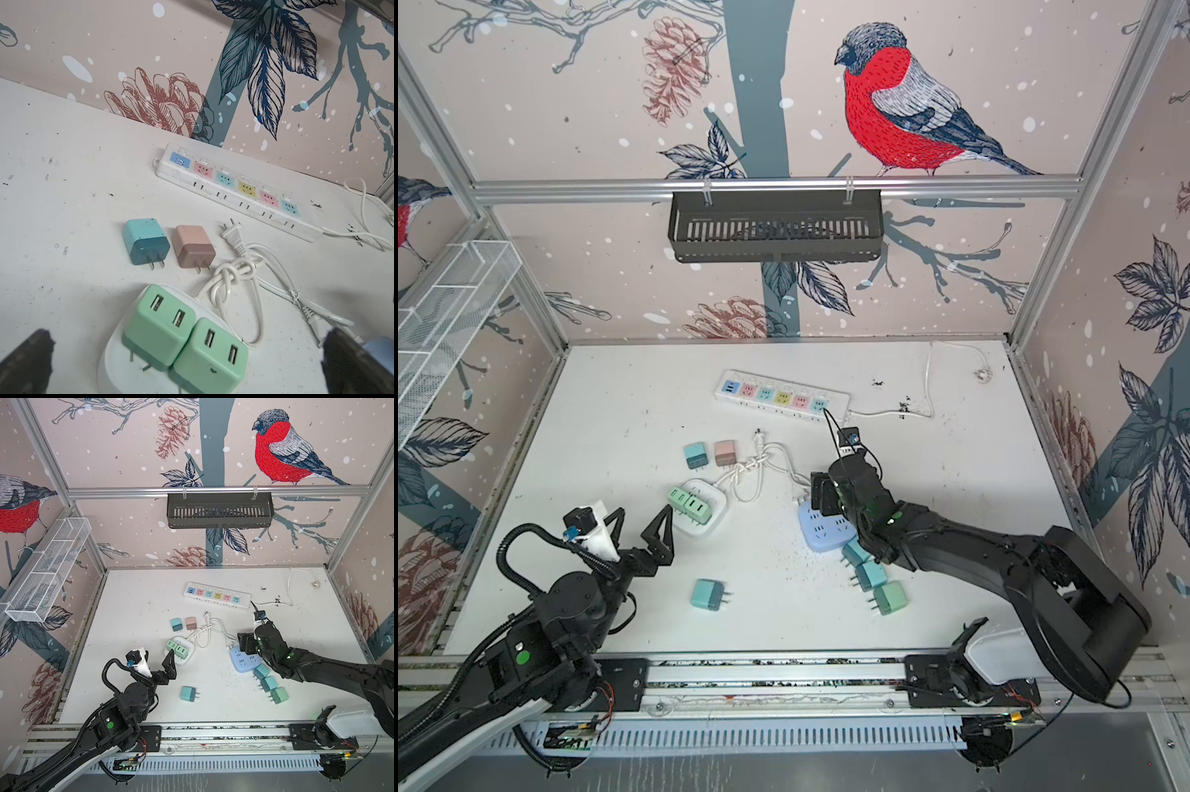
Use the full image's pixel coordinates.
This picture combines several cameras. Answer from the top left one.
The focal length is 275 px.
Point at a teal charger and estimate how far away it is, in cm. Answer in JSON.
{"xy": [144, 241], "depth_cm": 30.1}
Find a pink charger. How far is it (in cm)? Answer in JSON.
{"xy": [194, 245], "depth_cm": 32.5}
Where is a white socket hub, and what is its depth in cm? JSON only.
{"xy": [111, 373], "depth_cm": 19.3}
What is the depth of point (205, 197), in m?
0.47
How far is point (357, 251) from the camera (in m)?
0.53
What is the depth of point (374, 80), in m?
0.68
